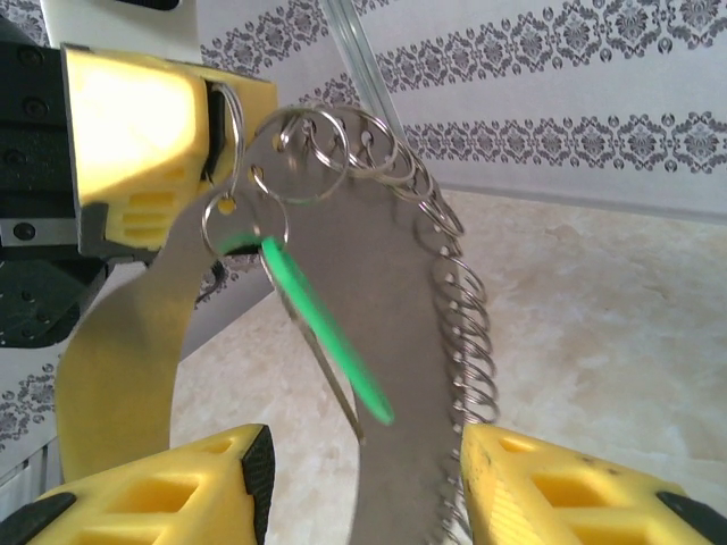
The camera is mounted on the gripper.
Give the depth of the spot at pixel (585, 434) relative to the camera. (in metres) Maybe 0.349 metres.
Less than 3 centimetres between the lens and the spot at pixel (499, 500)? no
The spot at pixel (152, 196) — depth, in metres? Approximately 0.107 metres.
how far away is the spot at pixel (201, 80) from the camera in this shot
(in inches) Roughly 3.6 inches from the viewpoint.
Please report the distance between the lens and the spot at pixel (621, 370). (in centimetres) Somewhere near 37.9 centimetres.
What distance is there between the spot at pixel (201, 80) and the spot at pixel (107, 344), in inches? It's about 2.3 inches.
